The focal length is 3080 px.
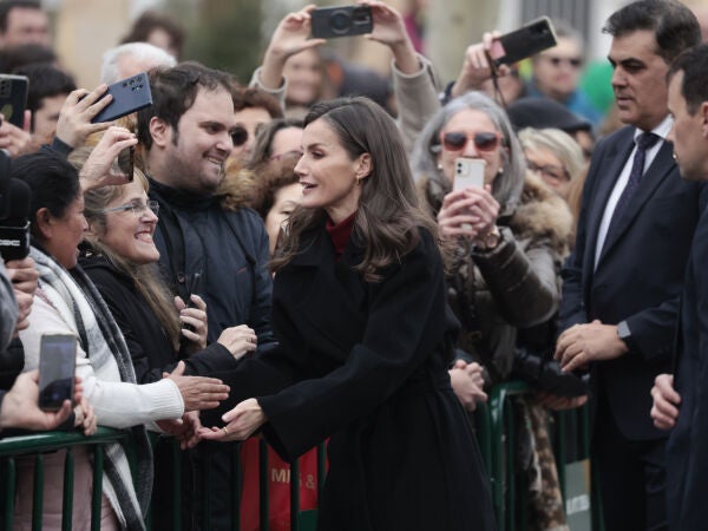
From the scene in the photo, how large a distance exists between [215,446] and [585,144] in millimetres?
9303

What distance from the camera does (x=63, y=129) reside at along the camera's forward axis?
35.6 feet

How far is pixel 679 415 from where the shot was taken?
10.1 meters

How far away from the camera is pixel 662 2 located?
1247 cm

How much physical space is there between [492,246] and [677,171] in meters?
0.96

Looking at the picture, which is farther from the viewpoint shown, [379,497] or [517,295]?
[517,295]

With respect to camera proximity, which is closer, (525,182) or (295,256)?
(295,256)

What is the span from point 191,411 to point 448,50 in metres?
18.5

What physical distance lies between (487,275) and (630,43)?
3.64 feet

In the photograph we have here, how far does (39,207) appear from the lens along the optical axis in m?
9.58

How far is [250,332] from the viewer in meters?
10.8

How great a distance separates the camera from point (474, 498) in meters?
10.0

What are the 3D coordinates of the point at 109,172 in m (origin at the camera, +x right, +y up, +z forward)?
(-0.82, 0.31, 10.33)

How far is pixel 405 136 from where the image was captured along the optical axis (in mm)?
15500

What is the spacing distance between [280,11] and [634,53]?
47258mm

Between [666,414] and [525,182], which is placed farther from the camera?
[525,182]

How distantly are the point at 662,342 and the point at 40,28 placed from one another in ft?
27.6

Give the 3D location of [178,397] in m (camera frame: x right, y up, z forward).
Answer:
(-0.55, -0.41, 9.69)

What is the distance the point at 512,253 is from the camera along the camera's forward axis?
12523 mm

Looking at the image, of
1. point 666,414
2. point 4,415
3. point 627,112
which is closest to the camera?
point 4,415

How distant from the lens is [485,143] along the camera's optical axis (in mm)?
13391

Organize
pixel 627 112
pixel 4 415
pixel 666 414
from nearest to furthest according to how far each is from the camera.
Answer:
pixel 4 415 < pixel 666 414 < pixel 627 112

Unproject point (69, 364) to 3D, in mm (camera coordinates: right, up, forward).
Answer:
(-779, -269, 8437)
